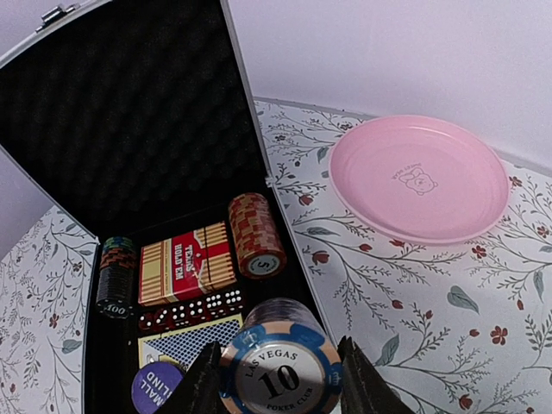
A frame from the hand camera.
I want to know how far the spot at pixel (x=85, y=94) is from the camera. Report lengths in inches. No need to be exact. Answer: It's about 7 inches away.
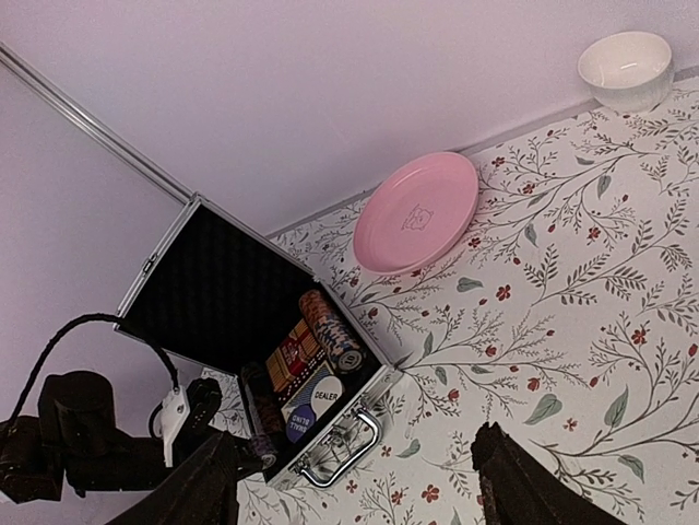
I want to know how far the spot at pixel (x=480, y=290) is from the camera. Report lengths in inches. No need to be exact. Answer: It's about 14 inches away.
